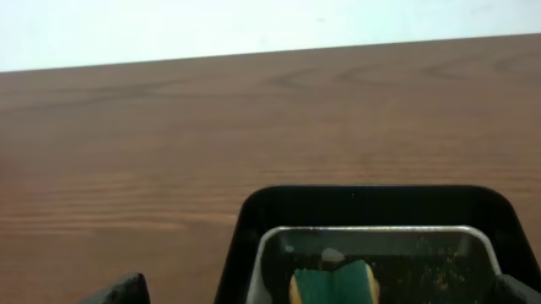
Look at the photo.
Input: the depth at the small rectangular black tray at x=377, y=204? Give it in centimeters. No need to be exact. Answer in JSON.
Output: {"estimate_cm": 29}
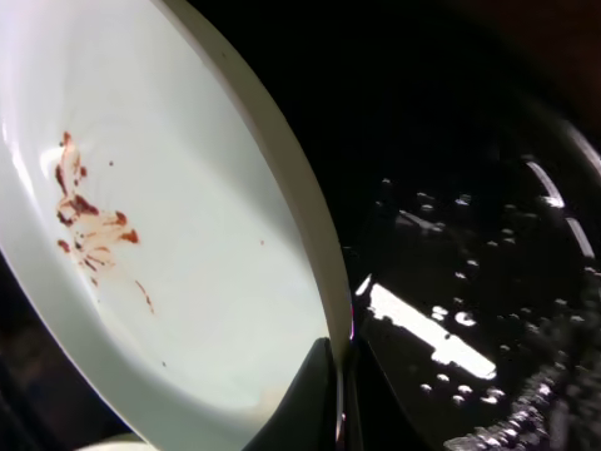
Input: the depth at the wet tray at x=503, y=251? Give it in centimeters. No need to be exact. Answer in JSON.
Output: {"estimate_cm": 14}
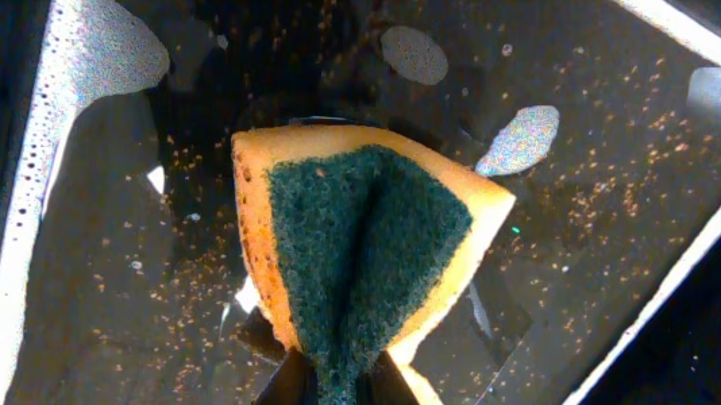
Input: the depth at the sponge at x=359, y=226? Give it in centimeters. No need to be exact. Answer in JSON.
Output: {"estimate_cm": 8}
